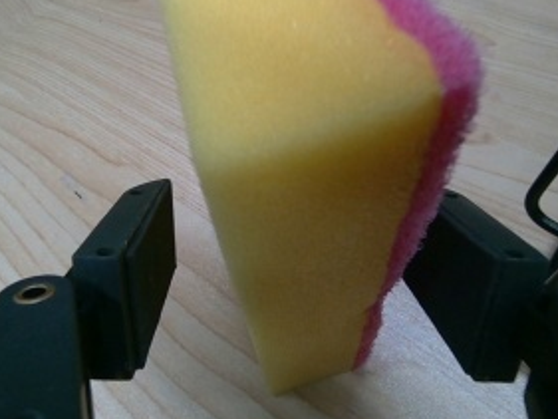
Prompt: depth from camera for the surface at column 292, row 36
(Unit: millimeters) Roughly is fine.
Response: 46 mm

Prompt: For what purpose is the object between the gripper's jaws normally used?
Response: Washing dishes and scrubbing surfaces

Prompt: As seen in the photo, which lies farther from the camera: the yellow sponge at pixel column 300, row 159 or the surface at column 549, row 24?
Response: The surface at column 549, row 24

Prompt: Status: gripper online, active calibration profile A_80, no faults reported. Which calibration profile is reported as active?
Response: The active calibration profile is A_80.

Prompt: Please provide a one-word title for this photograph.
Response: Sponge

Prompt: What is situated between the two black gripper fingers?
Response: A yellow and pink sponge

